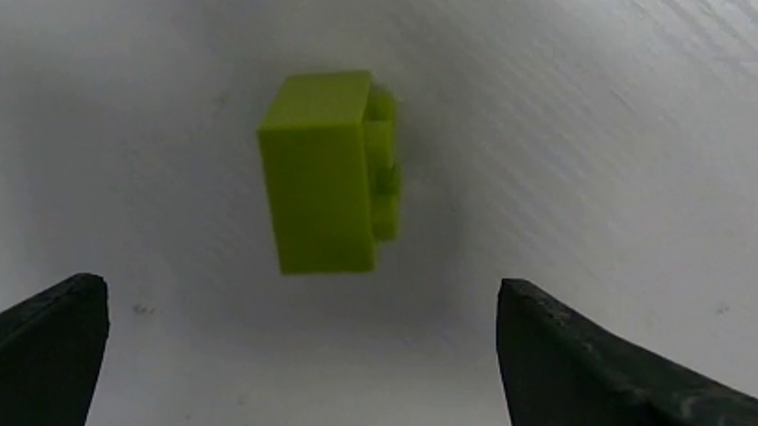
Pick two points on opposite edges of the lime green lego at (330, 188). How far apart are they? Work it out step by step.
Real size: about 4.1 cm
Opposite edges: (324, 75), (335, 272)
Apparent size = sqrt((335 - 324)^2 + (272 - 75)^2) = 197 px
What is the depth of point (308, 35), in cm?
15.5
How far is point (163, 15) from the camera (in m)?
0.157
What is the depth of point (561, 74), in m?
0.152
